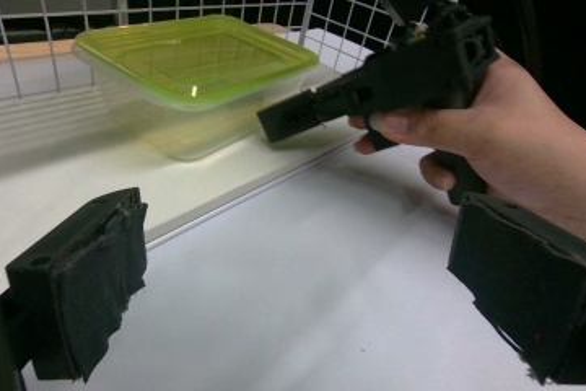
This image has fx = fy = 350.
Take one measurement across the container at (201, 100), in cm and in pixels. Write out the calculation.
Actual size ≈ 13.7 cm
Opposite edges: (104, 99), (301, 75)
Size in the image = √((301 - 104)² + (99 - 75)²) = 198 px
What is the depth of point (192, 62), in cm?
30.6
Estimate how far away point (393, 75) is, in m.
0.190
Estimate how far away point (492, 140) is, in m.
0.187
